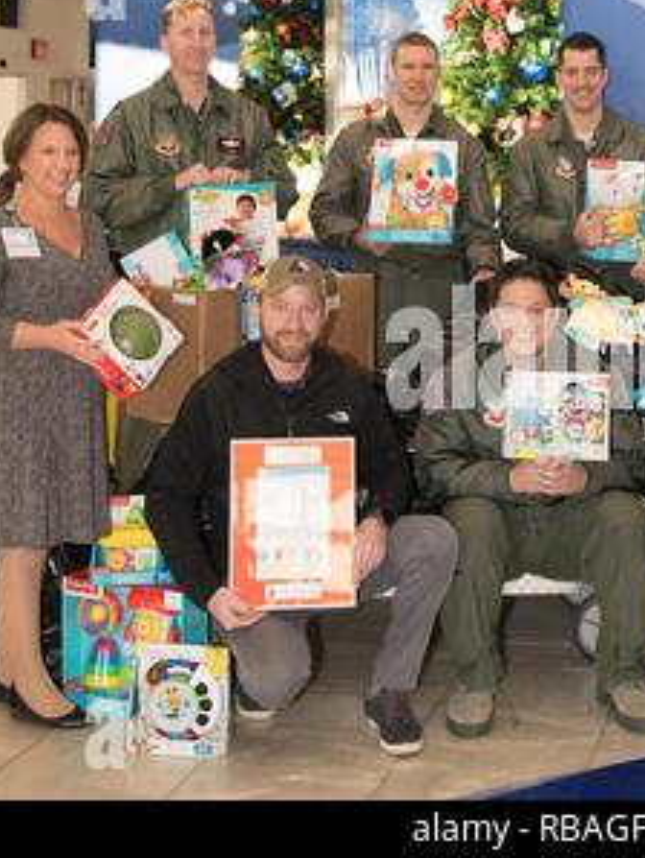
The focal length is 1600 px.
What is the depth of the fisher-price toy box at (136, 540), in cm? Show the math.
Edges: (131, 494), (131, 585)
Physical size ≈ 23.1 cm
Size in pixels = 585 − 494 = 91 px
Distance from the camera = focal length × physical size ÷ size in pixels = 1600 × 23.1 ÷ 91 = 406.2 cm
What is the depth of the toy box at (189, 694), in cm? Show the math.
Edges: (183, 644), (183, 757)
Physical size ≈ 27.1 cm
Size in pixels = 757 − 644 = 113 px
Distance from the camera = focal length × physical size ÷ size in pixels = 1600 × 27.1 ÷ 113 = 383.7 cm
